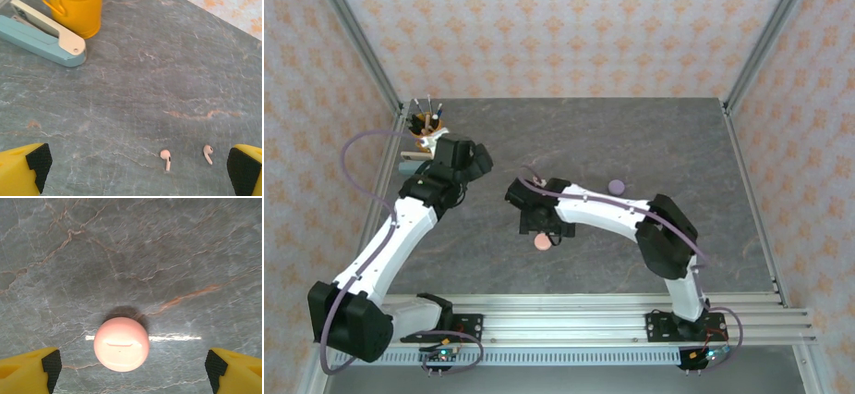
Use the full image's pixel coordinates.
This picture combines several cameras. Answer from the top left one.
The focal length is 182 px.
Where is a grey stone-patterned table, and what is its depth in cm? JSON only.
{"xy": [176, 68], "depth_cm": 38.4}
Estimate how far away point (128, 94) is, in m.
0.34
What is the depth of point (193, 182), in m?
0.30
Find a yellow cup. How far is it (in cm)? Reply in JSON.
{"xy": [76, 2], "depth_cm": 26.8}
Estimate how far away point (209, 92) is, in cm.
38.2
